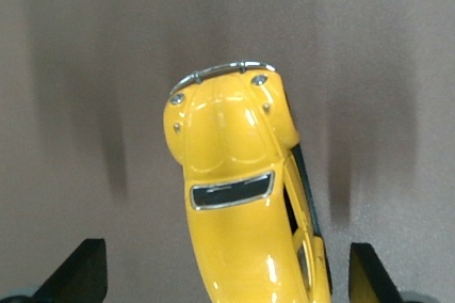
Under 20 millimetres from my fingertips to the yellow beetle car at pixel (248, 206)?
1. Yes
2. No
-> 2
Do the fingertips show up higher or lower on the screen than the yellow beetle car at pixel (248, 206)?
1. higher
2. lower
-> 2
